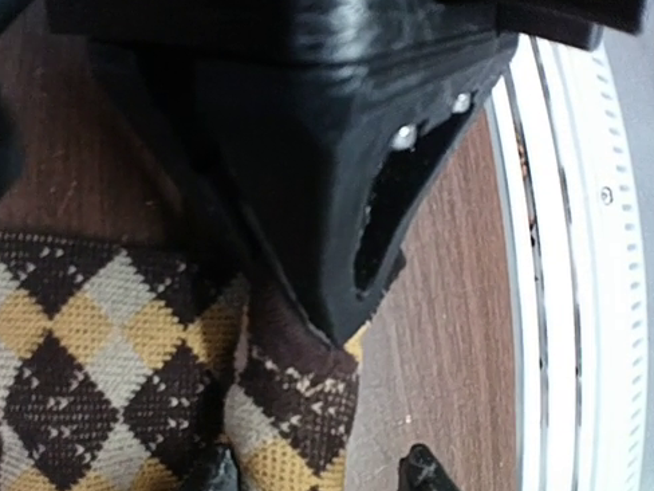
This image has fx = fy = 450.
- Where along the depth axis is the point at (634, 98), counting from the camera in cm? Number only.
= 24.5
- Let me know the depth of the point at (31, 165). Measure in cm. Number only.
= 9.2
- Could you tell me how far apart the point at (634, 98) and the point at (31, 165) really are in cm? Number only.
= 32.8
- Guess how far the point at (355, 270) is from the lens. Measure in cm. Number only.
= 10.1
